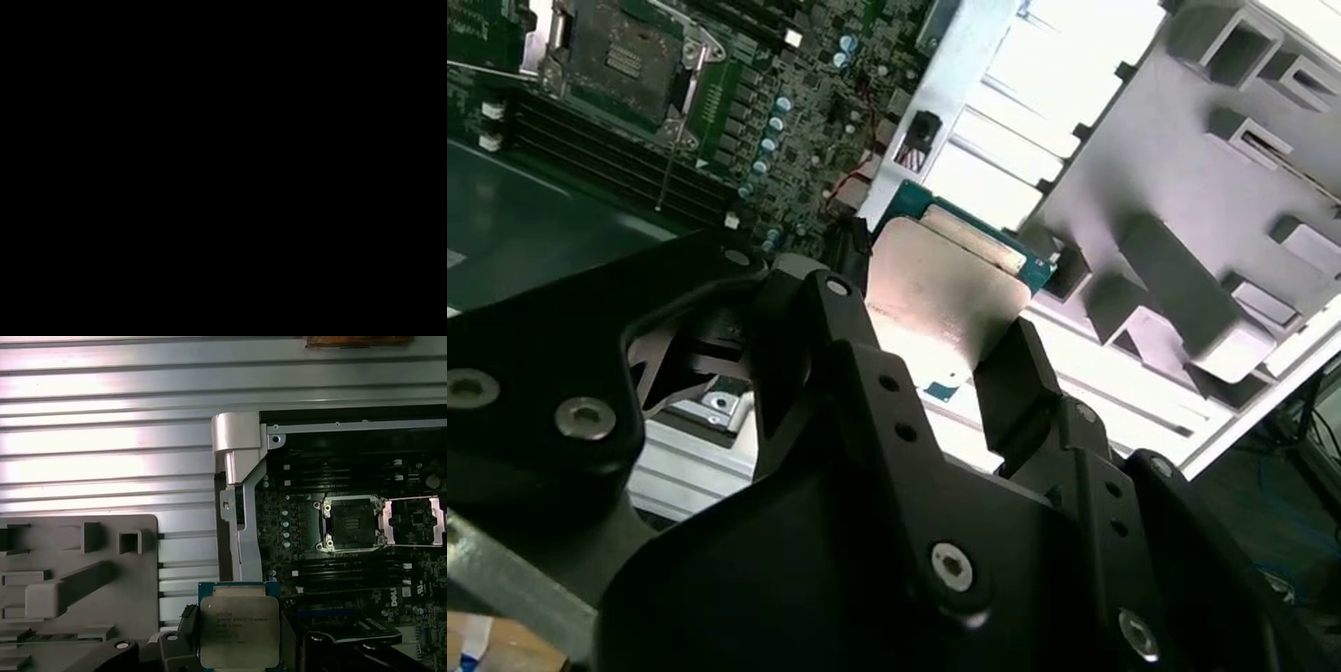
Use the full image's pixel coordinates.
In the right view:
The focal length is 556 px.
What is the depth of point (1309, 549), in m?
1.770
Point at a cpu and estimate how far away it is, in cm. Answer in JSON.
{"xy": [943, 273], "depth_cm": 14.3}
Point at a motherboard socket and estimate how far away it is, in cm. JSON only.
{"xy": [621, 63], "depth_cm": 31.4}
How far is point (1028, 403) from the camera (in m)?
0.132
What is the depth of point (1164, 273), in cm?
32.0
